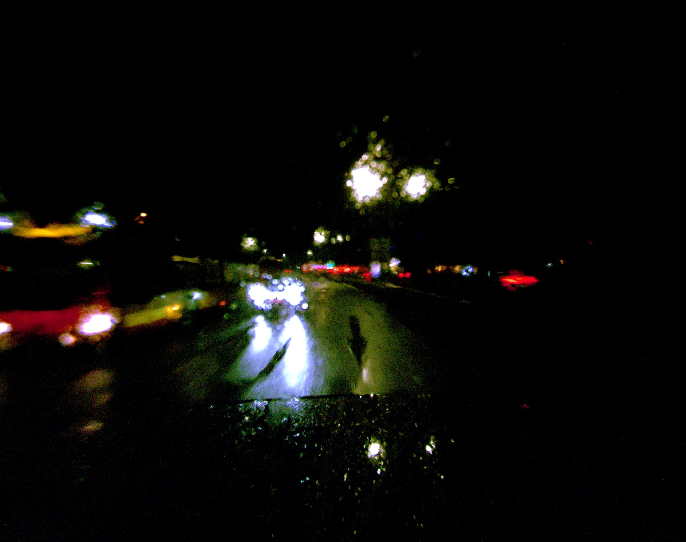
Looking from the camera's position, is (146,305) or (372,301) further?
(372,301)

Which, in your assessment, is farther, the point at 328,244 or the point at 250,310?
the point at 328,244

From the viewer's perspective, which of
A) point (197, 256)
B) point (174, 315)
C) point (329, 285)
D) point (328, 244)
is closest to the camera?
point (174, 315)

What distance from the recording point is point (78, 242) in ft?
16.6

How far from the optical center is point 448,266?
51.2 metres

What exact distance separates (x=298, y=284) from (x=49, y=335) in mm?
6795

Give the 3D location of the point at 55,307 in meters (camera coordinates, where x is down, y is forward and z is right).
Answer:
(0.68, 4.85, -5.80)

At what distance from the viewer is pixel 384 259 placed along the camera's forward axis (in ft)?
88.9

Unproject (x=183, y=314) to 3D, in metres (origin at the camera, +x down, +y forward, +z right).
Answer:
(1.24, 7.36, -4.93)

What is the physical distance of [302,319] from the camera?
901 cm

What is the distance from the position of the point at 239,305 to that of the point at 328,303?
14.6 feet

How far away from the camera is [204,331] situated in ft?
24.9

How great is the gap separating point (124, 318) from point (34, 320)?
4.53 ft

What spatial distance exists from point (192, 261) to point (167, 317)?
6.97ft

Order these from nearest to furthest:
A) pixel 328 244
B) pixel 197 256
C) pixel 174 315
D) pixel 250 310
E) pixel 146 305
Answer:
pixel 146 305 < pixel 174 315 < pixel 197 256 < pixel 250 310 < pixel 328 244

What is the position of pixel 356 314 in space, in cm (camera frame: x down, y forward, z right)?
(164, 966, 47)

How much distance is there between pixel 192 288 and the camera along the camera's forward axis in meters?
7.81

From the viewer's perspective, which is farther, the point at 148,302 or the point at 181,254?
the point at 181,254

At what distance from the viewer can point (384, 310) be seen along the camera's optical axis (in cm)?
1038

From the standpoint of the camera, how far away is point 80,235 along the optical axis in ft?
16.5

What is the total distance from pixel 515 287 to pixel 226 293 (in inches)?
628

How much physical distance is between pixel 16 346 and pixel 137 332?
1.80 metres

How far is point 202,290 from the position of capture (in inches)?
326
